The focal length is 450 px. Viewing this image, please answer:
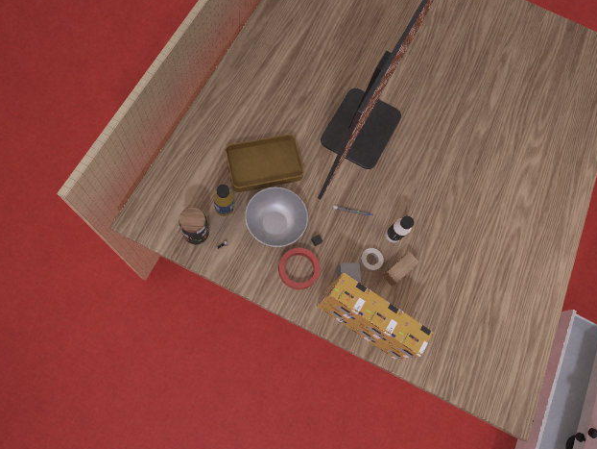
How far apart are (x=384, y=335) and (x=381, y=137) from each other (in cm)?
57.0

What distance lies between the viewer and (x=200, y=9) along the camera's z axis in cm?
116.1

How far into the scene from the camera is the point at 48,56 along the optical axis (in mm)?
2088

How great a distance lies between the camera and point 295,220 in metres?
1.164

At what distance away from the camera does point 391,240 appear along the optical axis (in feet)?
3.894

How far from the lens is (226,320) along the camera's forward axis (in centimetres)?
181.7

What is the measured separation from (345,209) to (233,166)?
0.317m

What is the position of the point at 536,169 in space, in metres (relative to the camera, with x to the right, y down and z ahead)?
(0.680, -0.157, 1.321)

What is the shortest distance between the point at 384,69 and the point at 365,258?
20.71 inches

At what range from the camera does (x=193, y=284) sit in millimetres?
1845

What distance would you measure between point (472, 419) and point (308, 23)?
159.8 cm

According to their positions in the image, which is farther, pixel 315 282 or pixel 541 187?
pixel 541 187

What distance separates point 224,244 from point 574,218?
0.968 meters

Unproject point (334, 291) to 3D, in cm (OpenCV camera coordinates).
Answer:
(7.6, 14.2, 96.0)

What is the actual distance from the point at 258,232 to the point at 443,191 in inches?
20.75

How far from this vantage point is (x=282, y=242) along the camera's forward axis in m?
1.131

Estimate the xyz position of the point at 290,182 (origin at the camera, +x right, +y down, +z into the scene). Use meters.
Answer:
(-0.022, -0.113, 1.206)

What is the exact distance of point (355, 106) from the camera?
1300mm

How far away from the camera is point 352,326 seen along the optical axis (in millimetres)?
1072
